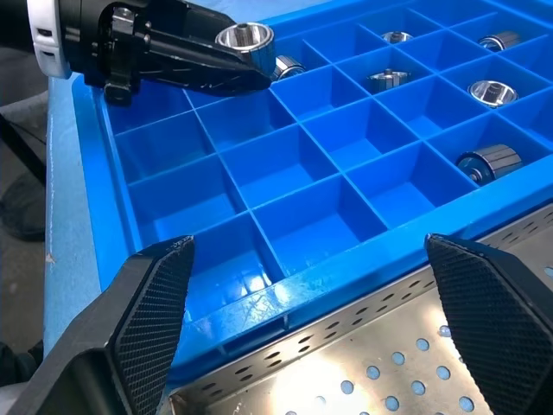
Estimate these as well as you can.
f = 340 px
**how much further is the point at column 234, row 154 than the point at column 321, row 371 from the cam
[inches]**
About 1.6 in.

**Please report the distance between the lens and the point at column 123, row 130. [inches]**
About 9.9 in.

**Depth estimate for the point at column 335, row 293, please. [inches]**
About 5.2 in.

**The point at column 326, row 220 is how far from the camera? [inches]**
About 8.3 in.

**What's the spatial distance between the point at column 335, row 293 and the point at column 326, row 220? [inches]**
About 3.2 in.

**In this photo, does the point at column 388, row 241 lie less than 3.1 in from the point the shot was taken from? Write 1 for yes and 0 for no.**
0

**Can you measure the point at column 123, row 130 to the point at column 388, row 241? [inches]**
About 8.1 in.

